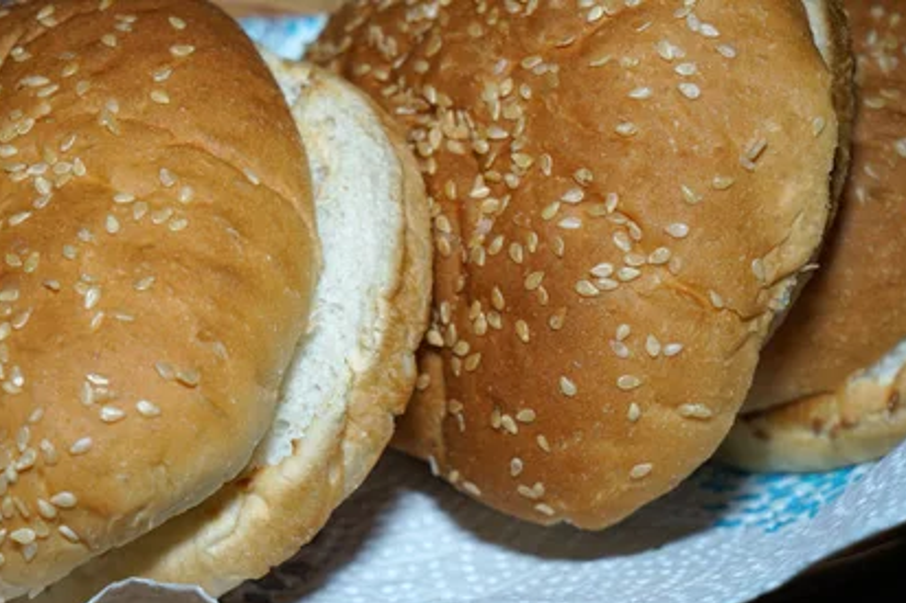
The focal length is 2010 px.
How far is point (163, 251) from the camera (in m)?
0.322
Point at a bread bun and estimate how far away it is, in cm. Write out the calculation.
Position in the image: (321, 371)
Opposite edges: (207, 590), (404, 148)
Apparent size = √((404 − 207)² + (590 − 148)²) = 484 px
True size ≈ 8.2 cm
Depth = focal length × true size ÷ apparent size = 2010 × 8.2 ÷ 484 = 34.1 cm
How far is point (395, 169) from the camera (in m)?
0.350
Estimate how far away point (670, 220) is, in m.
0.325
